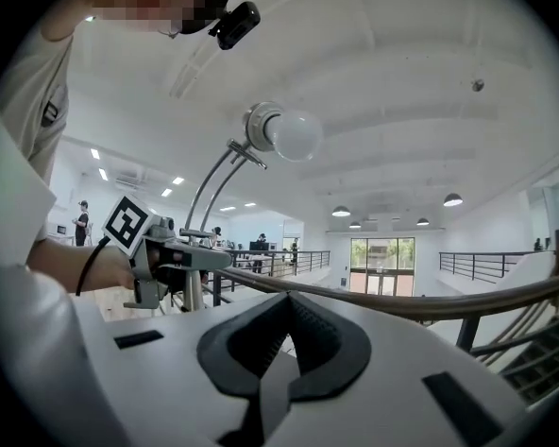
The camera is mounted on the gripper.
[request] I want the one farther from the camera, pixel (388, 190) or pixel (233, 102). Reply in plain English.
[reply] Pixel (388, 190) is the farther one.
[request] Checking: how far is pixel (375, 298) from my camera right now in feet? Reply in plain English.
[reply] It's about 1.4 feet away.
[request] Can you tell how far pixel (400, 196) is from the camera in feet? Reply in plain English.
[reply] 15.4 feet.
